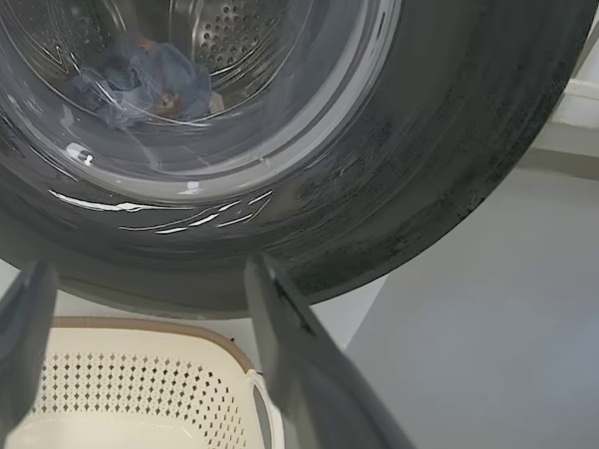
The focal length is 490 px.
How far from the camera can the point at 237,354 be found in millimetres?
502

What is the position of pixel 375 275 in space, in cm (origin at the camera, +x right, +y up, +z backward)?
(5.5, -3.9, -40.5)

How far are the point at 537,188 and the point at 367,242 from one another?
1.17m

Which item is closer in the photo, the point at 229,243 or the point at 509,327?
the point at 229,243

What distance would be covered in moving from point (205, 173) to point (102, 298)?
0.465ft

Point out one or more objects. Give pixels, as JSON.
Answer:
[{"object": "clothes", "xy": [143, 87]}]

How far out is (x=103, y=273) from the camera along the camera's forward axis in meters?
0.39

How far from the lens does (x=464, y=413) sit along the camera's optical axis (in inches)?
28.33

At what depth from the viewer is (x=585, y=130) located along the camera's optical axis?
1.70 meters

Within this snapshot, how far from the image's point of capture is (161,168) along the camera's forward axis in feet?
1.34

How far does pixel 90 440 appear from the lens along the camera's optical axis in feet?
1.66

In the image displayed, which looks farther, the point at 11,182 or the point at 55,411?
the point at 55,411

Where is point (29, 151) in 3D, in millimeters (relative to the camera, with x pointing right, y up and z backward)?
(-216, 58, -350)

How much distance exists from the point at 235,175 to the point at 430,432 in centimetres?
44.4

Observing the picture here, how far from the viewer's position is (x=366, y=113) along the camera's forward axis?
0.38 metres

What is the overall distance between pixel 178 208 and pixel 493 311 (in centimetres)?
68.0

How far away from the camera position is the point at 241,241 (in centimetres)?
42.1

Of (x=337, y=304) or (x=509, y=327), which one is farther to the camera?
(x=509, y=327)
